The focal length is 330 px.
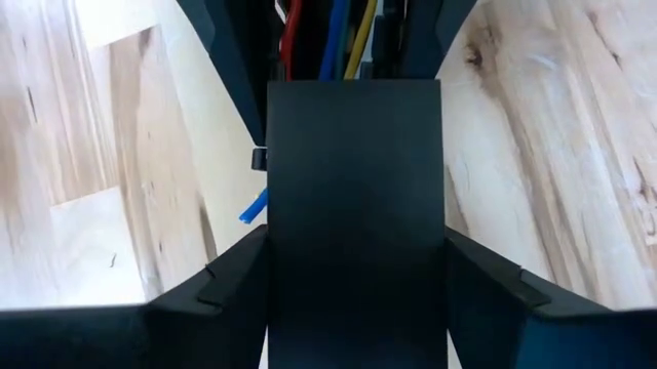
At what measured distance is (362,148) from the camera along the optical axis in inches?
3.62

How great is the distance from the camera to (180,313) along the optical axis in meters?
0.04

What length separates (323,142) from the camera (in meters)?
0.09

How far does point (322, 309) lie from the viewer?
3.52 inches

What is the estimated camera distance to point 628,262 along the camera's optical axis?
0.426ft

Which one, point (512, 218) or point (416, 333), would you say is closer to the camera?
point (416, 333)

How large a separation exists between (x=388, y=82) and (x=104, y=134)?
0.539 ft

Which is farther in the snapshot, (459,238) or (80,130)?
(80,130)

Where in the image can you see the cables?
(337, 30)

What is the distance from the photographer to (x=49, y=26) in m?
0.19

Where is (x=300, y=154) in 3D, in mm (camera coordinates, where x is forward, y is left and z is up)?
(92, 7, 8)

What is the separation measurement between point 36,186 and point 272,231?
0.18m

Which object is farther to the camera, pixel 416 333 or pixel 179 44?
pixel 179 44

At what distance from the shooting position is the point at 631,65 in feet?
0.44

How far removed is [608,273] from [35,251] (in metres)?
0.28

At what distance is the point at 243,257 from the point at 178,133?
0.390ft

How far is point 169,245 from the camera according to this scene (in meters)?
0.17

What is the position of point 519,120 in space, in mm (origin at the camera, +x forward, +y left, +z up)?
(140, -82, 27)
